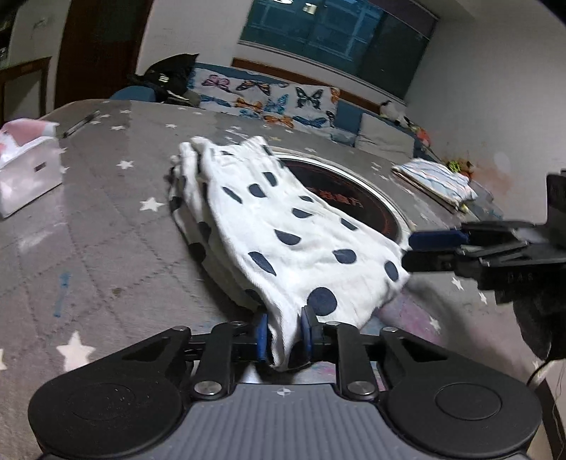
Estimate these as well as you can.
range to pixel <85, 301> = 13.6 centimeters
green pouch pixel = Not in view
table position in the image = <105, 219>
